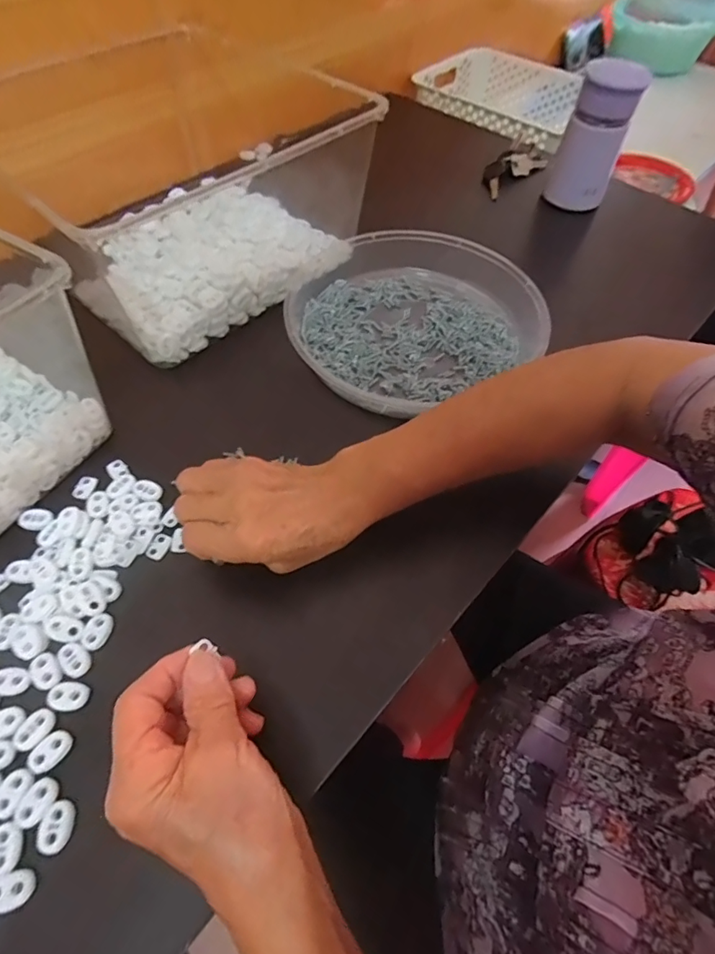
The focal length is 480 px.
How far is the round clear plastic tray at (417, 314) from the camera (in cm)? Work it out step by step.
Edge pixels: (285, 324), (552, 325)
Physical size ≈ 25.8 cm
Apparent size = √((552 − 285)² + (325 − 324)²) = 267 px
Distance = focal length × physical size ÷ apparent size = 480 × 25.8 ÷ 267 = 46.4 cm
